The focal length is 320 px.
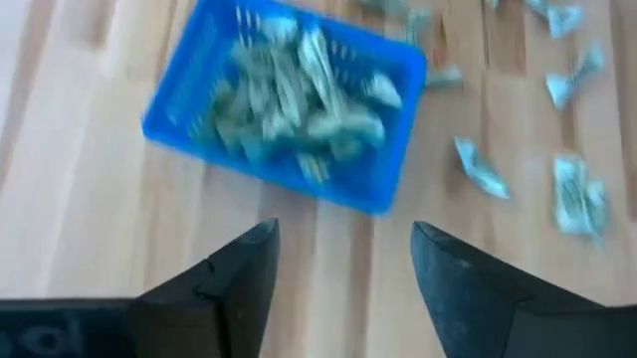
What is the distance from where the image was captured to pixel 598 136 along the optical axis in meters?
0.278

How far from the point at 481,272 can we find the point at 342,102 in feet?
0.572

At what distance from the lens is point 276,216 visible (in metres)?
0.237

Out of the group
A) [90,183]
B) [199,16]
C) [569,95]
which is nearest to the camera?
[199,16]

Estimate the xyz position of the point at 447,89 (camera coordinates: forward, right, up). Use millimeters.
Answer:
(271, 107, 79)

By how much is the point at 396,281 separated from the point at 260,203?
11.6 cm

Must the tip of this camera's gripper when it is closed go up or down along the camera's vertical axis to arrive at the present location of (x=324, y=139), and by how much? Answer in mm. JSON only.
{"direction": "up", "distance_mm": 49}

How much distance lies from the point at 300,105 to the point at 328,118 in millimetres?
22

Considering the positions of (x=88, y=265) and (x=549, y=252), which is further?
(x=549, y=252)

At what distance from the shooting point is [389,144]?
210 millimetres

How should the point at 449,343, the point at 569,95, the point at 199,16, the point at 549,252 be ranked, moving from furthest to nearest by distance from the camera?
the point at 569,95 > the point at 549,252 > the point at 199,16 > the point at 449,343

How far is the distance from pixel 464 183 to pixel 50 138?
314 mm

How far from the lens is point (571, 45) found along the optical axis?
0.962ft

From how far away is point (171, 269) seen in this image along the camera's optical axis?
0.223 m

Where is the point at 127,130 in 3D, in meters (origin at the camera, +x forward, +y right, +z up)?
(0.238, -0.143, 0.038)

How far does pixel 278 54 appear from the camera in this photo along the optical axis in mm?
218

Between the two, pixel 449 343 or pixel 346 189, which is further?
pixel 346 189

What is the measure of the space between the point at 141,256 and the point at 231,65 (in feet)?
0.506

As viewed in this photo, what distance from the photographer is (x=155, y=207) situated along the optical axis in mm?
230

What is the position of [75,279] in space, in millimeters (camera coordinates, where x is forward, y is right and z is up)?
(216, -166, -66)

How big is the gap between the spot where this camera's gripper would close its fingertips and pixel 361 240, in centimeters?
13.5

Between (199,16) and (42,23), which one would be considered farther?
(42,23)

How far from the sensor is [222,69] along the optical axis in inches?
9.63

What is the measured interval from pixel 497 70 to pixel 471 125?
6.0cm

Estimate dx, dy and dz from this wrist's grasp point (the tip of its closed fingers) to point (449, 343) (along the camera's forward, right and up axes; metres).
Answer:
(-0.026, 0.024, -0.023)

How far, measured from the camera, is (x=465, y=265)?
0.076 m

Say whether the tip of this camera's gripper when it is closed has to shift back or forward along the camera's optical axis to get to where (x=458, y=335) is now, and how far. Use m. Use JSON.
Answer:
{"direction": "back", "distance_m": 0.030}
